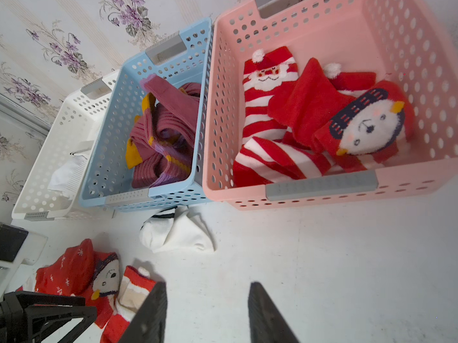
Input: In this picture, the red penguin sock at <70, 273> is left of the gripper or right?
Output: Confirmed: left.
Input: Where along the depth axis is the red penguin sock at <70, 273>, counting from the camera?
Output: The depth is 0.341m.
Input: how far forward must the claw go to be level with the pink basket at <393, 193>
Output: Estimated 0.108m.
Input: Which direction, left or right, aligns the end effector with the pink basket at <393, 193>?
Output: Pretty sure it's right.
